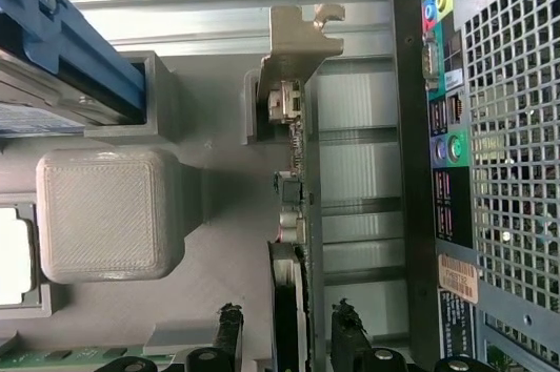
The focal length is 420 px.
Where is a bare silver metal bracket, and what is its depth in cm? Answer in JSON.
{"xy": [296, 46], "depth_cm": 10.6}
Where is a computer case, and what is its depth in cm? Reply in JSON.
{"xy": [534, 149], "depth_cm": 13.9}
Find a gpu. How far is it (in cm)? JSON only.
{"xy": [290, 359], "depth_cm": 15.4}
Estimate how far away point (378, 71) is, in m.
0.23
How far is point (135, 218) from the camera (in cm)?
8.5
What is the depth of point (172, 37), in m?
0.23
